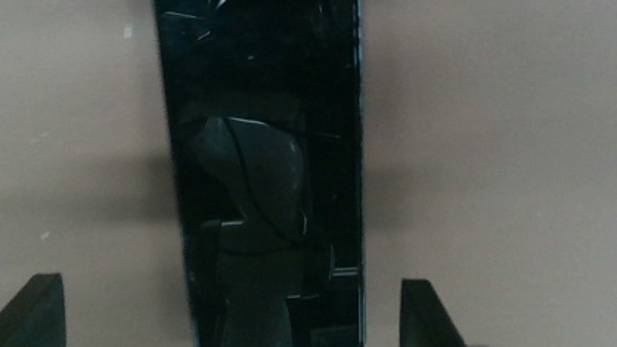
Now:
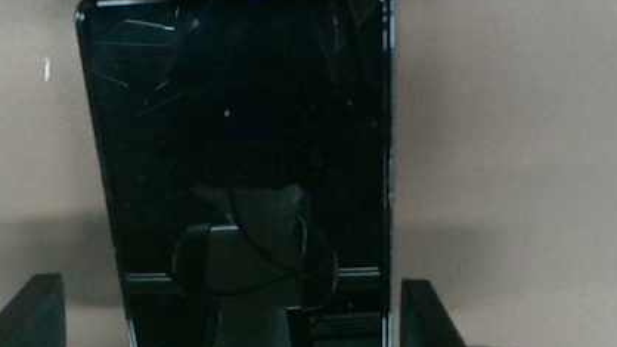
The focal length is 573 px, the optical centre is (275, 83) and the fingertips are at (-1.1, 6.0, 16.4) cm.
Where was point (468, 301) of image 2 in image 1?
[424, 229]
